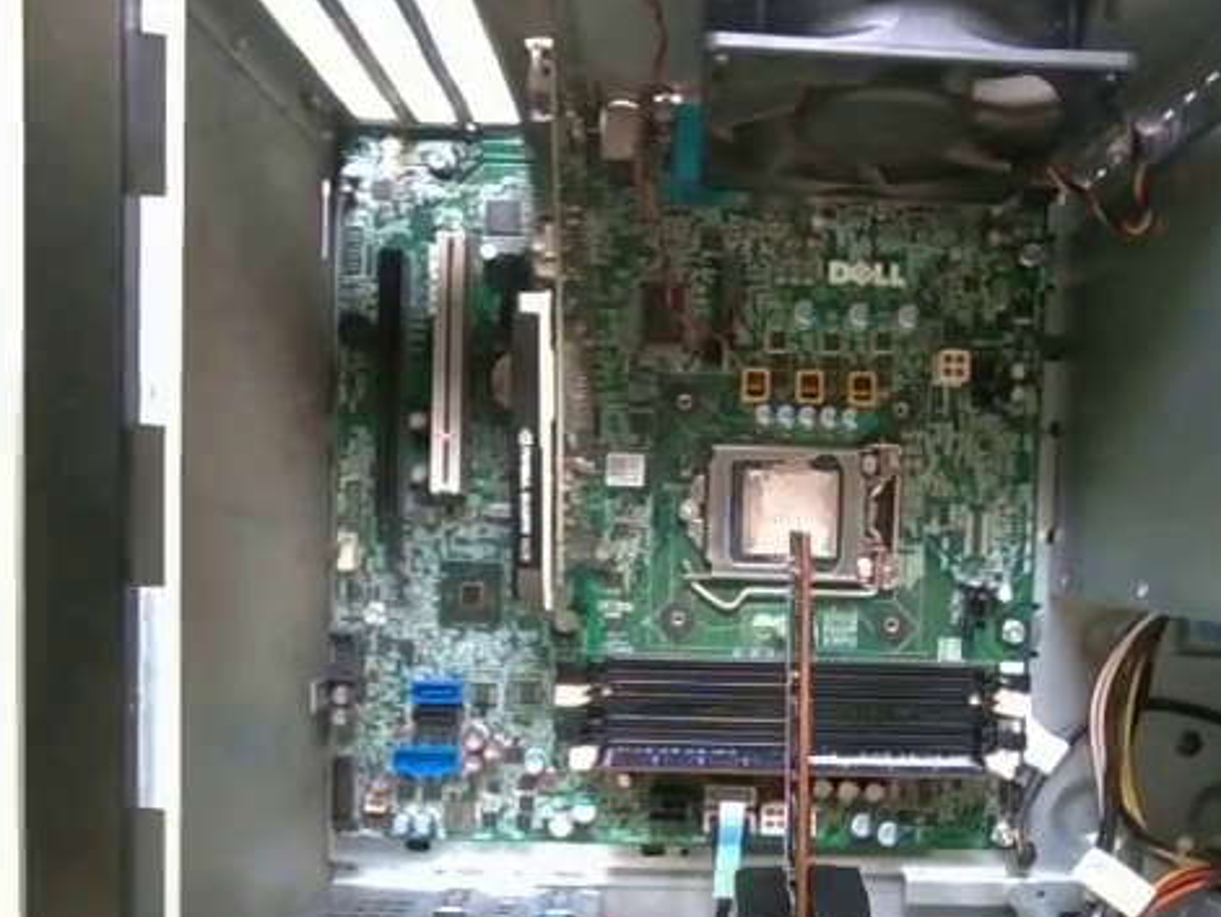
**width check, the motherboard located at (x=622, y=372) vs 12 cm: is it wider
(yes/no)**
Yes

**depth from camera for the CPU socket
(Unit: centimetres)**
35.4 cm

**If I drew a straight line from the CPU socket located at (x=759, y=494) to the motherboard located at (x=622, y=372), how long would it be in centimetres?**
6.4 cm

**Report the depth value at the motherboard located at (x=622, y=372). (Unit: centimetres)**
35.6 cm

